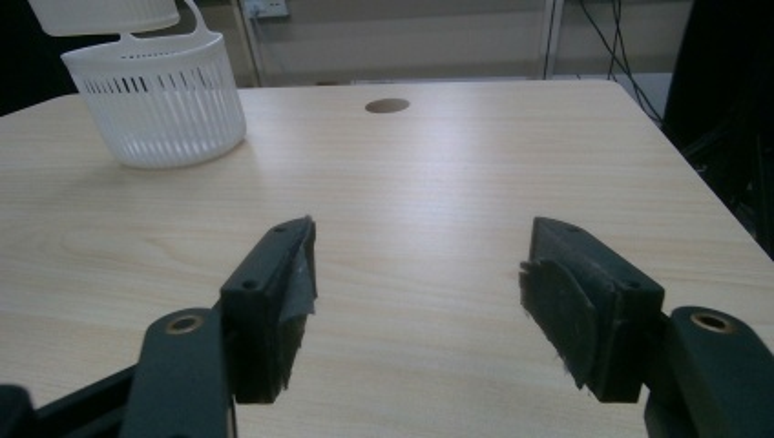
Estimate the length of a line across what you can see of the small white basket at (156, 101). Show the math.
Physical size ~ 12.1 cm
Opposite edges: (97, 124), (229, 66)
Size in pixels = sqrt((229 - 97)**2 + (124 - 66)**2) = 144 px
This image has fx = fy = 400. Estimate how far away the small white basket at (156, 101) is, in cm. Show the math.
Distance = focal length * physical size / size in pixels = 400 * 12.1 / 144 = 33.6 cm
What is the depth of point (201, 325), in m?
0.06
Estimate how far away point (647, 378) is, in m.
0.07
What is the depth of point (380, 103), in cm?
44.3
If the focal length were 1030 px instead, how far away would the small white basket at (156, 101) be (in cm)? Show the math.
Distance = focal length * physical size / size in pixels = 1030 * 12.1 / 144 = 86.5 cm
